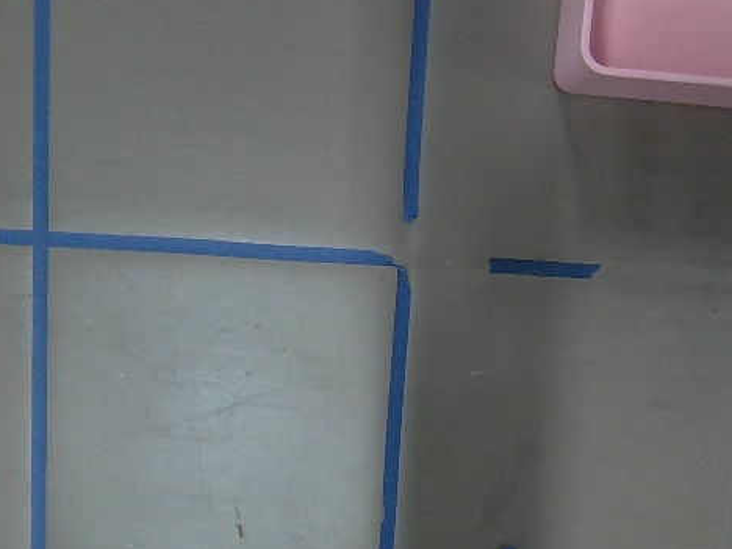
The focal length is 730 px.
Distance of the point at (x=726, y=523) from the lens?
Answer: 490 mm
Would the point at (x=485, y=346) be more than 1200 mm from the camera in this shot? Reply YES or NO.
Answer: NO
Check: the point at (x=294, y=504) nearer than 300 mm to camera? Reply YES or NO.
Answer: NO
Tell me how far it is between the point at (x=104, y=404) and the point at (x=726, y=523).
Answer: 438 mm
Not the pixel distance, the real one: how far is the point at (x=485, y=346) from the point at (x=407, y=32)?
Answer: 210 mm
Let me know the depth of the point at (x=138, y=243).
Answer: 484 mm
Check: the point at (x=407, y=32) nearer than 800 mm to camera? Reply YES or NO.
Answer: YES
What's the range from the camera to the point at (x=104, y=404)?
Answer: 495 mm
